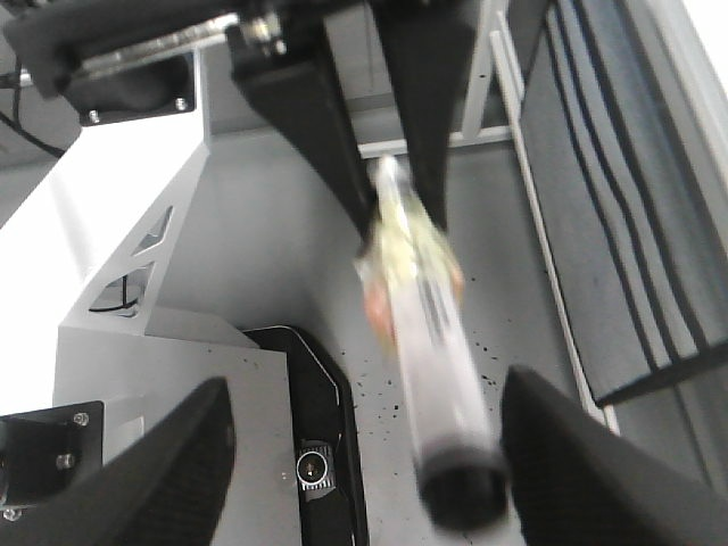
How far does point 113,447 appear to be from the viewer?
38.4 cm

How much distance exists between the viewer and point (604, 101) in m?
0.49

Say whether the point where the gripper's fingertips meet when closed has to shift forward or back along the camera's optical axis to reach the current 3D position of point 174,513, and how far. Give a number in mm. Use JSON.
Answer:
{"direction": "back", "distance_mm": 34}

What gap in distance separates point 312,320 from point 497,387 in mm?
390

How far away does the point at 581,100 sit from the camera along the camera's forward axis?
1.765 feet

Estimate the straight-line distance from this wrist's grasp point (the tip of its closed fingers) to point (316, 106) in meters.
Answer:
0.07

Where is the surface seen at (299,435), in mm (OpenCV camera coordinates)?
(-113, 284, 913)

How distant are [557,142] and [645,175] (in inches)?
7.18

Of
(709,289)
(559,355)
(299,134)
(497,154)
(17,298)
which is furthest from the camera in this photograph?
(497,154)

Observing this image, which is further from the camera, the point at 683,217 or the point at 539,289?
the point at 539,289

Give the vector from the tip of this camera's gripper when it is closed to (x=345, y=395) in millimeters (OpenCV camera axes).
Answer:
(-45, 219, 924)

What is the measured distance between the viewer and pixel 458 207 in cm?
121.0

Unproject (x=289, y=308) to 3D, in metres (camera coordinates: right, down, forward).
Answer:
(-0.165, 0.099, 1.160)

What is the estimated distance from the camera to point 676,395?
1.02m

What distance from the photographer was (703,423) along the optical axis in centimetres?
99.2

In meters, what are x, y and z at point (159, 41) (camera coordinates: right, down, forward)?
(-0.050, -0.053, 0.136)

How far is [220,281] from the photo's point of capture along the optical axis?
1.19 m

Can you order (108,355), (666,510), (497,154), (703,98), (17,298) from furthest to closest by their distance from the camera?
(497,154), (108,355), (17,298), (703,98), (666,510)

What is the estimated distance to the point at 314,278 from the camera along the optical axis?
118.2 cm

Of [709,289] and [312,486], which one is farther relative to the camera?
[312,486]

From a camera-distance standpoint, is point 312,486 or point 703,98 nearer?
point 703,98

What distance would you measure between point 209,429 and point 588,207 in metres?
0.53

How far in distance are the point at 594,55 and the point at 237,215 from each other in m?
0.90

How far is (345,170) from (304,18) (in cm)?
4.0

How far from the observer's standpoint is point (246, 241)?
1.22 m

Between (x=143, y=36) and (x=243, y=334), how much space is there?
890mm

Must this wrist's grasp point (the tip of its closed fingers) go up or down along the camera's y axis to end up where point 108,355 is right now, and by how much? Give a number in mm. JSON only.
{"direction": "down", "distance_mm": 57}
